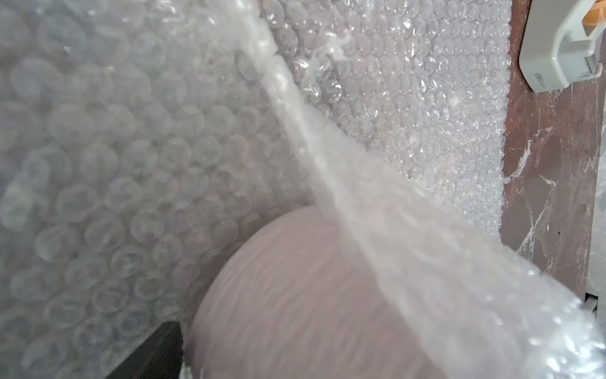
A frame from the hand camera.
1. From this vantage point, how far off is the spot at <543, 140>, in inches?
11.7 in.
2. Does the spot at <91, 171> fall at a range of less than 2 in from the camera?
No.
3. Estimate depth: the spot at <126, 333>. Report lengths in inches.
4.0 in.
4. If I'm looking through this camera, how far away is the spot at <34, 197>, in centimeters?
8.1 cm.
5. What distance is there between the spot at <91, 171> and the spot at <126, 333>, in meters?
0.050 m.
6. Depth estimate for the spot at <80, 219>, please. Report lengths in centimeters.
8.8 cm.
